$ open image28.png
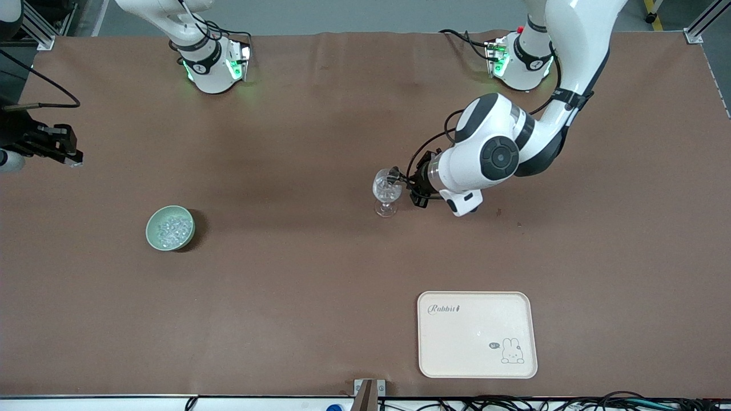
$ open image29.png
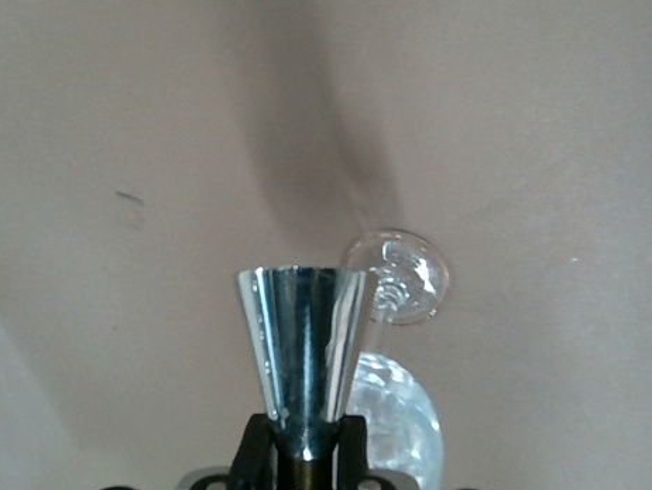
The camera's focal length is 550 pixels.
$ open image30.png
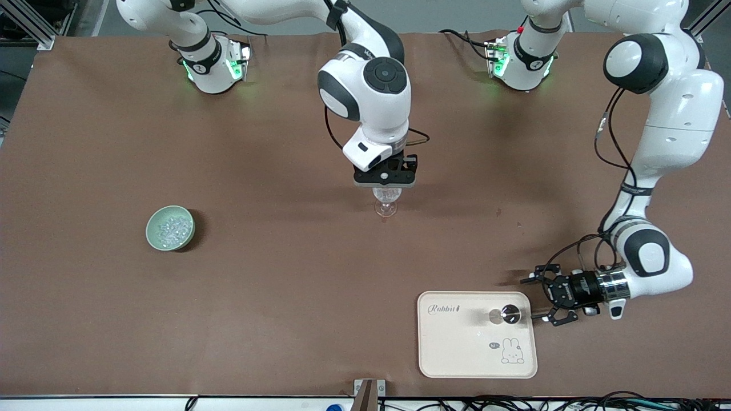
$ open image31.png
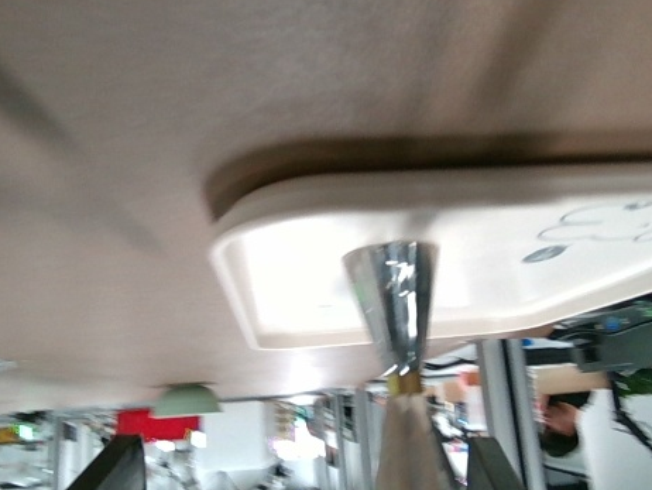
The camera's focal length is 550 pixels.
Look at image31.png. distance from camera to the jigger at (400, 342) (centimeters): 21.8
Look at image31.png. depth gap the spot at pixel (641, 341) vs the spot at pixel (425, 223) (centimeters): 28.9
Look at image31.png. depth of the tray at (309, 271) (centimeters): 24.5
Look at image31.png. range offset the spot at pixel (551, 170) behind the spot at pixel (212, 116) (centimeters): 3.0
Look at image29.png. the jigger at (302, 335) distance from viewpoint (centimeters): 14.0
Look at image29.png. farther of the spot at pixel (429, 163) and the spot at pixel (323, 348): spot at pixel (429, 163)
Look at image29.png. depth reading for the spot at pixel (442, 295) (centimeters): 34.4
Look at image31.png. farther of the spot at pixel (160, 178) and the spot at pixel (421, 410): spot at pixel (421, 410)
